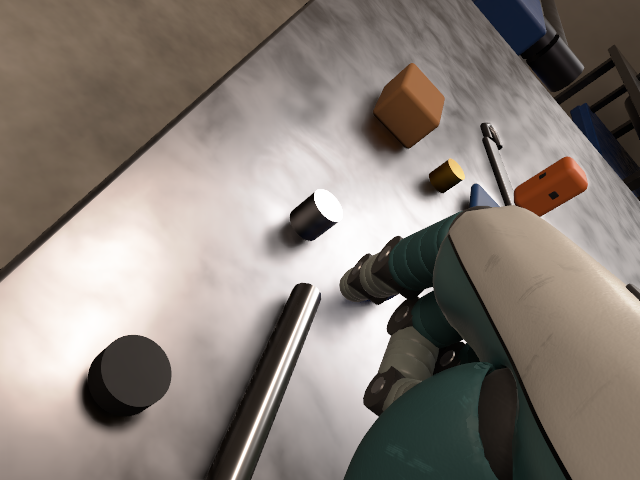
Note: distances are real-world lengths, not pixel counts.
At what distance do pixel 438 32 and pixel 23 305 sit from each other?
2.885ft

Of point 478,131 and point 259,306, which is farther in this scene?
point 478,131

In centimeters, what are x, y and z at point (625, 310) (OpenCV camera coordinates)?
(5.1, 1.2, 9.2)

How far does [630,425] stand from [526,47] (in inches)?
78.81

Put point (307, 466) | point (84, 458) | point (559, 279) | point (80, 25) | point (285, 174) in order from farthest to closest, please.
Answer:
point (80, 25) → point (285, 174) → point (307, 466) → point (84, 458) → point (559, 279)

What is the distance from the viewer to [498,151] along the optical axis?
2.660 feet

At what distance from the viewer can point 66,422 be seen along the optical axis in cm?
23.4

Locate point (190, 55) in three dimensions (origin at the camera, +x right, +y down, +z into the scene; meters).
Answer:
(-0.451, -0.643, 1.926)

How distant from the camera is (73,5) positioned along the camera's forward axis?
5.417 ft

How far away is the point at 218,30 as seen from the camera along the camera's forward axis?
213.4 cm

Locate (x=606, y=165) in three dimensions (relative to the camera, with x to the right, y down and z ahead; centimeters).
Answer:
(73.4, -19.1, 141.6)

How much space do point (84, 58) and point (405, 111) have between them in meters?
1.30

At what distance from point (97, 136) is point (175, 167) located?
123.1cm

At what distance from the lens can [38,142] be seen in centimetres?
132.6

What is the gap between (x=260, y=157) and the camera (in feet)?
1.39

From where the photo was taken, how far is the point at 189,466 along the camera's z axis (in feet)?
0.85

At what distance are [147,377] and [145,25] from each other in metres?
1.83

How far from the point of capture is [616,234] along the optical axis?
1.10 metres

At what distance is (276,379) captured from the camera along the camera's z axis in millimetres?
297

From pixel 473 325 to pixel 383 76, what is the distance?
61.1 centimetres

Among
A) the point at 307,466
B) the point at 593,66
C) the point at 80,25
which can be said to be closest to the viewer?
the point at 307,466

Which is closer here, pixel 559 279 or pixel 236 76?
pixel 559 279

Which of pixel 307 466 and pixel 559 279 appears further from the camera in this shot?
pixel 307 466
